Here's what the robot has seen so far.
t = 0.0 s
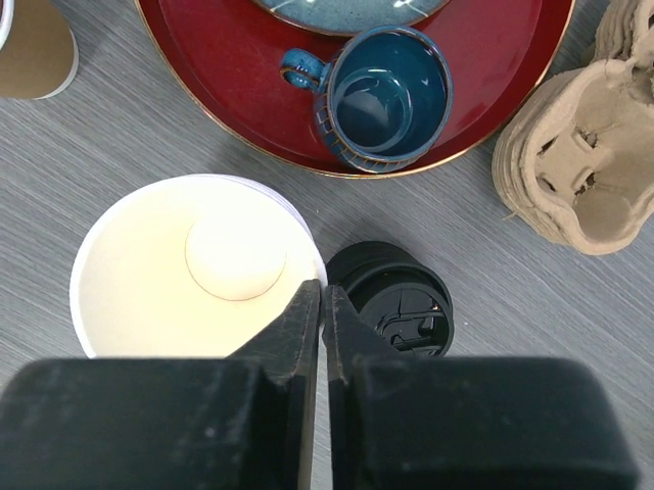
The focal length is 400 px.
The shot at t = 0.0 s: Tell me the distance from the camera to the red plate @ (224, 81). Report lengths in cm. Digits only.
27.5
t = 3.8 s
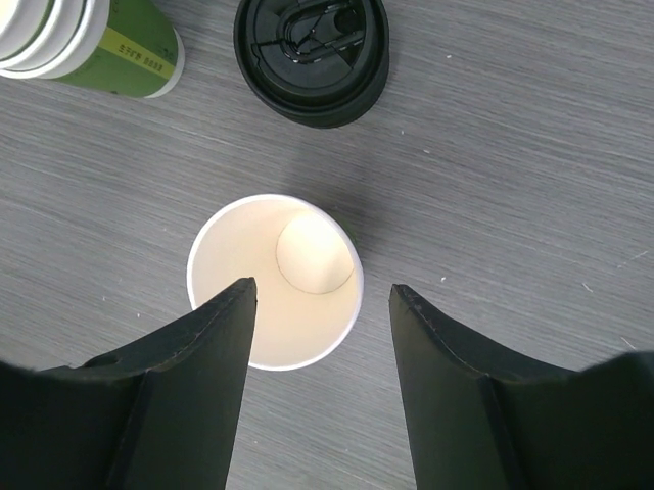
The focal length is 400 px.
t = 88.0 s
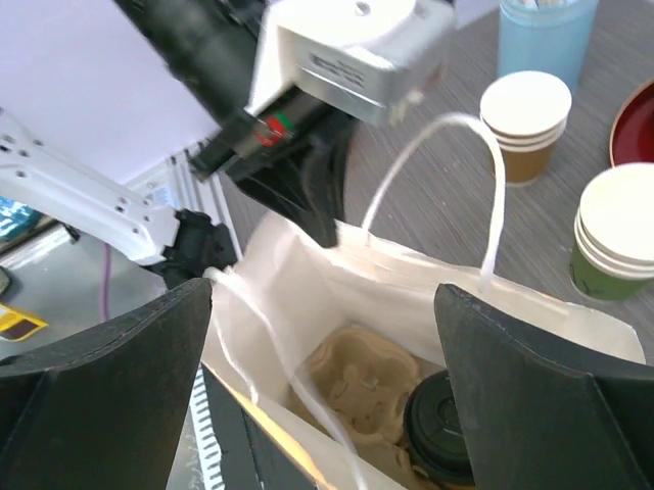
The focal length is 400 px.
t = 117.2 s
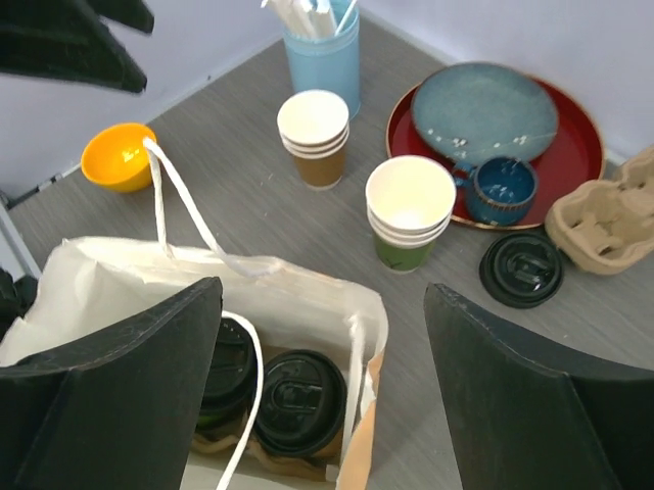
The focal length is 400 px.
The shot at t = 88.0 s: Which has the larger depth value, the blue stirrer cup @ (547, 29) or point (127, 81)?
point (127, 81)
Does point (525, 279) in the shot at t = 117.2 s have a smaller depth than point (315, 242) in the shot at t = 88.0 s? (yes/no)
no
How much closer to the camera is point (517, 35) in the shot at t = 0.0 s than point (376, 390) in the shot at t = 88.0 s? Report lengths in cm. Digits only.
10.7
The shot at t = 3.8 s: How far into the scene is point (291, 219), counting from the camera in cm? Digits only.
29.3
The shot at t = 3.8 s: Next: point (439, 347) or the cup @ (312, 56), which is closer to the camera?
point (439, 347)
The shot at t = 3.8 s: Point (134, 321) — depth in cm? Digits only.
33.6
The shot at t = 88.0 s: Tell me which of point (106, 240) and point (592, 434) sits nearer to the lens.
point (592, 434)
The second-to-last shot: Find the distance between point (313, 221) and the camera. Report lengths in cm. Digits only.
25.5
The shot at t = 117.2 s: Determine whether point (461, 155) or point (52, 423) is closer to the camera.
point (52, 423)
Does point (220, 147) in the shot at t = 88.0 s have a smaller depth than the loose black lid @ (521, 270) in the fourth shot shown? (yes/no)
yes
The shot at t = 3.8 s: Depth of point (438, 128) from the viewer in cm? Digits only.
27.6
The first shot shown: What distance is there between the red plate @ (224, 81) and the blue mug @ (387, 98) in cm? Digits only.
11.6
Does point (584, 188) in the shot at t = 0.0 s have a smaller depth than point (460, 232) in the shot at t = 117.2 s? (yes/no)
yes
